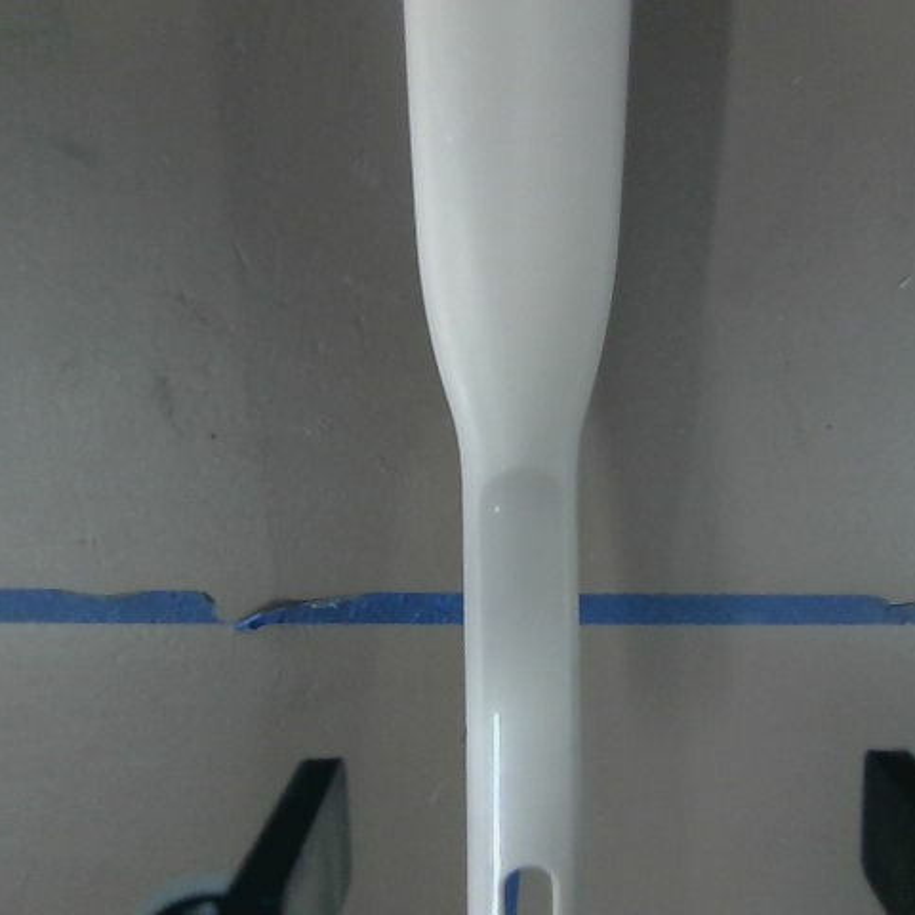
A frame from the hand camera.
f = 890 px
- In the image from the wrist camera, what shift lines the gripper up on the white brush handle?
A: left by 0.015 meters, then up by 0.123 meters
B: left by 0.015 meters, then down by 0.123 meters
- A: left by 0.015 meters, then up by 0.123 meters
